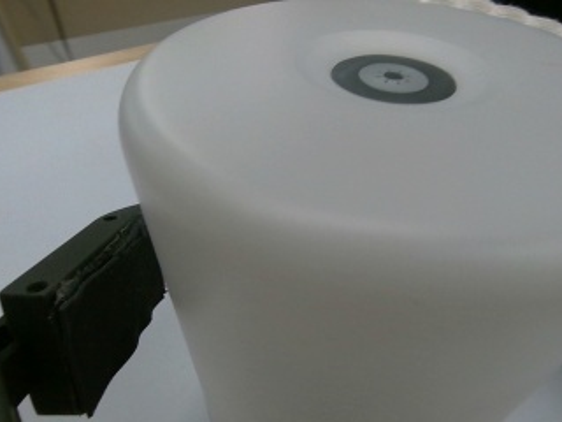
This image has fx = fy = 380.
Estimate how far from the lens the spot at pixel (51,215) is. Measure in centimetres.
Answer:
21.2cm.
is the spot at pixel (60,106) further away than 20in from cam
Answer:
No.
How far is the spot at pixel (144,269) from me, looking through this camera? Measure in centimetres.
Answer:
8.1cm.
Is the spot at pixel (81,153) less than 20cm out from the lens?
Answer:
No.
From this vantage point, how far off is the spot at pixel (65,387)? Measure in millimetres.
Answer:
67mm.
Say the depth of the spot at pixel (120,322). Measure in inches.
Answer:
3.0in.
